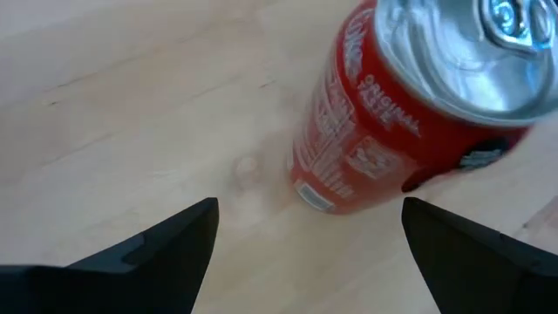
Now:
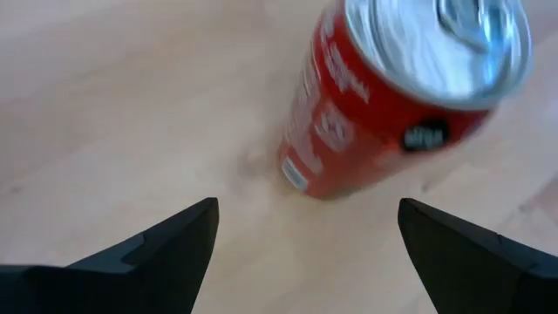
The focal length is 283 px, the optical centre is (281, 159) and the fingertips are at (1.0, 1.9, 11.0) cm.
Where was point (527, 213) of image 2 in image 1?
[531, 230]
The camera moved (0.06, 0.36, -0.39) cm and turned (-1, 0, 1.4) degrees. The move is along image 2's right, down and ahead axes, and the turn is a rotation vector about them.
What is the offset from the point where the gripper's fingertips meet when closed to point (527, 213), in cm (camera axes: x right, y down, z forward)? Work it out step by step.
Same point in image 1: (531, 230)
Lens distortion: small
With the camera's turn undone = (531, 230) rotated by (1, 0, -1.4) degrees = (532, 219)
Parallax in y = 219 − 213 = 6 px, too small to triangulate
Estimated depth ≈ 20.7 cm
Right of the camera ≈ 18.2 cm
Down from the camera ≈ 4.0 cm
Offset = (right, down, depth) − fingertips = (18.2, 4.0, 20.7) − (1.0, 1.9, 11.0) = (17.2, 2.1, 9.7) cm
Is that point where the fingertips would close? no
